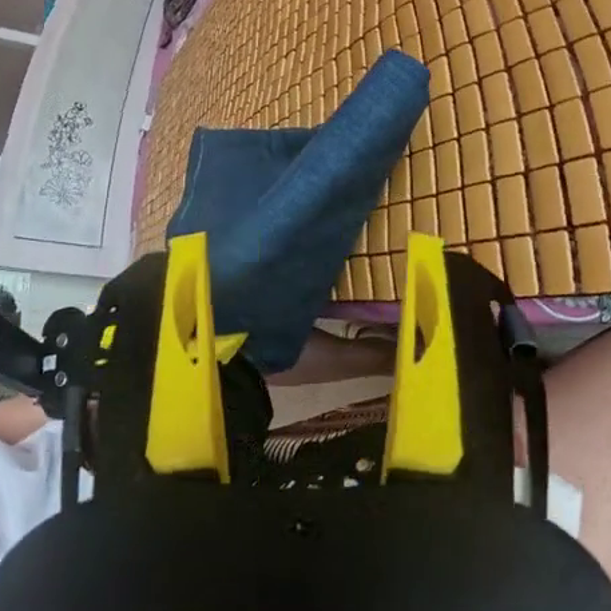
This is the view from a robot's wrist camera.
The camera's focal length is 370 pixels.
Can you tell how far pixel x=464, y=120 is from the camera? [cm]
21.3 cm.
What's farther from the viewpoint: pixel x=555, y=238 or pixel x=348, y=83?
Pixel x=348, y=83.
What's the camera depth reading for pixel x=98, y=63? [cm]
107.8 cm.
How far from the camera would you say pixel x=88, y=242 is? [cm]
113.8 cm.
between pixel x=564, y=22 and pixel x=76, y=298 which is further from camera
Pixel x=76, y=298.
